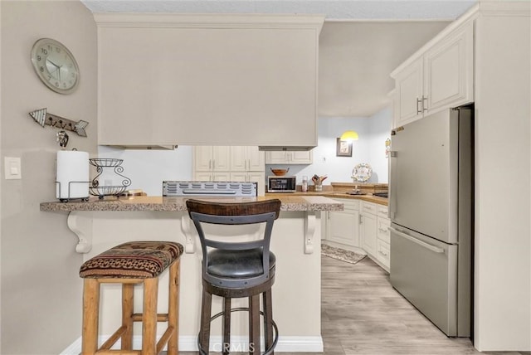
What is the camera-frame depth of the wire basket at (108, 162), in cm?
182.5
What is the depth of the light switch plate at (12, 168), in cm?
125.3
